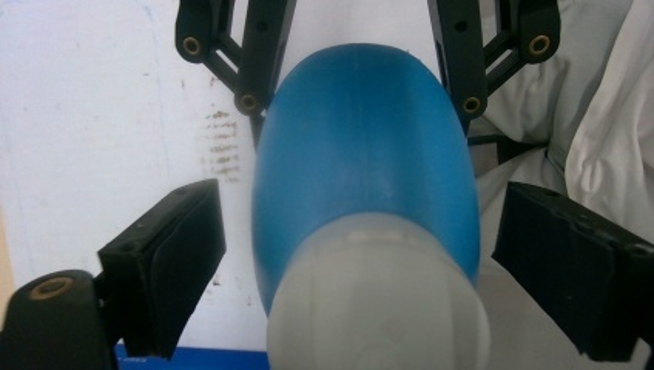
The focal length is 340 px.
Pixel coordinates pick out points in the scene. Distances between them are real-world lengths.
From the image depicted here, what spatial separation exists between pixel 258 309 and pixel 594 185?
40.2 centimetres

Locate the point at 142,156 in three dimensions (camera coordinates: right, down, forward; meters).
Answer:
(-0.192, -0.030, 0.346)

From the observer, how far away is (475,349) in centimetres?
4.5

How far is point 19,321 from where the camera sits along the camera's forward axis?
0.062 m

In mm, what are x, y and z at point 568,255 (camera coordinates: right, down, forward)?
(59, 17, 82)

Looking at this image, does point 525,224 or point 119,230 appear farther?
point 119,230

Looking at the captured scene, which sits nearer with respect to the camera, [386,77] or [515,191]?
[386,77]

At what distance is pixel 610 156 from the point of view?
1.201 feet

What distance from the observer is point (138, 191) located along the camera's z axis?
13.89 inches

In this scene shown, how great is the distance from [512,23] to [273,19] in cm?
5.7

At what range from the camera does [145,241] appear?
7.6 cm

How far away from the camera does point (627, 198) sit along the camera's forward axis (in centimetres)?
36.2

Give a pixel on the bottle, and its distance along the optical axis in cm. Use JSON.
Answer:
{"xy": [363, 178], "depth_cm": 6.0}

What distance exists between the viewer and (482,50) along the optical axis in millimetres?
80

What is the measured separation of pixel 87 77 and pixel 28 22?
76 millimetres

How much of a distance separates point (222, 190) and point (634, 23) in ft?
1.560

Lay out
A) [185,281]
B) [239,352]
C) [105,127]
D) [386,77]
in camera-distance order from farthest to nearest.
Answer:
[239,352]
[105,127]
[185,281]
[386,77]

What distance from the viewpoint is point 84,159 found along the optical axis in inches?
13.84
